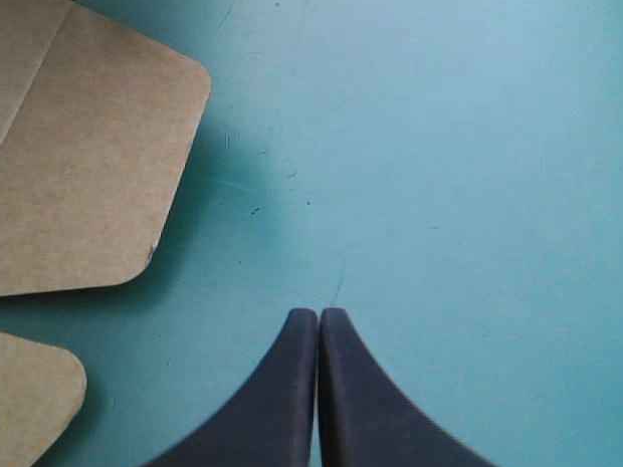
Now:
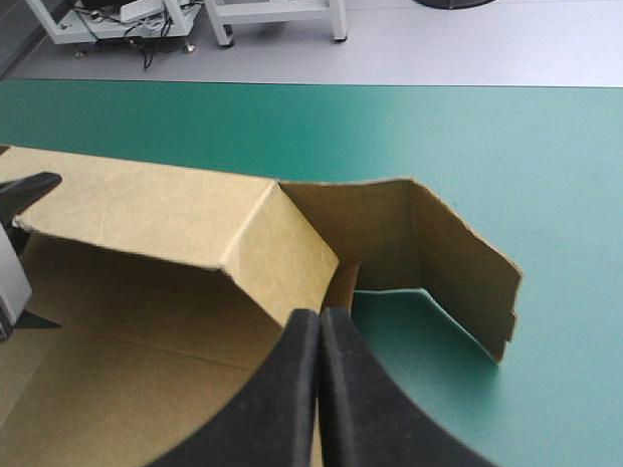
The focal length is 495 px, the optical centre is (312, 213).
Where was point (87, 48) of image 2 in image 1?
out of view
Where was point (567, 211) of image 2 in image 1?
out of view
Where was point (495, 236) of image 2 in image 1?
out of view
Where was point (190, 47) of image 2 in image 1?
out of view
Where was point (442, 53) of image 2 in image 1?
out of view
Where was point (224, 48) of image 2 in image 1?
out of view
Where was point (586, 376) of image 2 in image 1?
[410, 20]
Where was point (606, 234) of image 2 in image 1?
out of view
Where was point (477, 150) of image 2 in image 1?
out of view
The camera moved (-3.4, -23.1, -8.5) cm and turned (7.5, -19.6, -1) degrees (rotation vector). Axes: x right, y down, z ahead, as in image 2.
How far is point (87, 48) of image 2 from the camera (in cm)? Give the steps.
Same point in image 1: out of view, so can't triangulate
Estimated depth: about 303.5 cm
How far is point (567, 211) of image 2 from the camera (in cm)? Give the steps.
Same point in image 1: out of view, so can't triangulate
Estimated depth: about 53.5 cm
